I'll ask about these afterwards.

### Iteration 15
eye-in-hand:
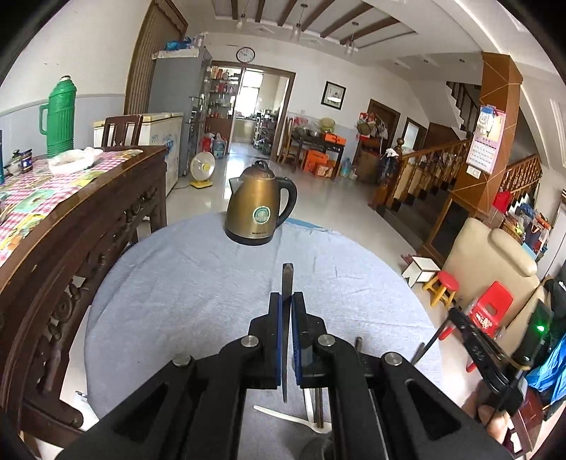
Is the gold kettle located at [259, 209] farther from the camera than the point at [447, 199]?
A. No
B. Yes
A
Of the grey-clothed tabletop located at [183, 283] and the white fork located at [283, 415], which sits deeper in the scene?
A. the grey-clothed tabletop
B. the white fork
A

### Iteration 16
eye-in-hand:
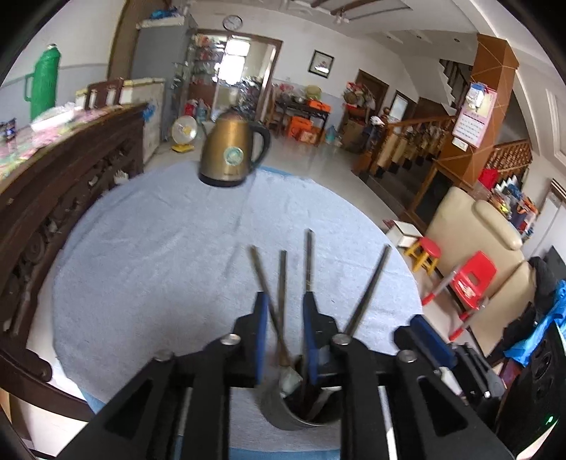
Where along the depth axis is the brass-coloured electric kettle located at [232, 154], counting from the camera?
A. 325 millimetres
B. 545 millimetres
B
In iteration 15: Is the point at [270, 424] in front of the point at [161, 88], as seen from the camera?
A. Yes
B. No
A
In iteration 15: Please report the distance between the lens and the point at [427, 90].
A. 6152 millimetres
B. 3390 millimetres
B
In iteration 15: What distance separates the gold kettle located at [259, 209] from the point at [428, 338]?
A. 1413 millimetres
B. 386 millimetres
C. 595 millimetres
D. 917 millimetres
C
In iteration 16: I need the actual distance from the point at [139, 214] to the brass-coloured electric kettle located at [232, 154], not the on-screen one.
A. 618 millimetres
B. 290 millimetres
B
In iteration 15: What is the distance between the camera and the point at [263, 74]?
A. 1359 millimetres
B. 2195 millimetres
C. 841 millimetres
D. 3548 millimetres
D
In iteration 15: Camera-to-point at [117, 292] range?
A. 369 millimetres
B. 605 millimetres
A
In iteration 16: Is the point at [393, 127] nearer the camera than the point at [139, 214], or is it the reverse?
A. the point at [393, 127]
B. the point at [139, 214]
B
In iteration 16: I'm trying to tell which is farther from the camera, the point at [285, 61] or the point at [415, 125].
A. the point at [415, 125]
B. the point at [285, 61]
B
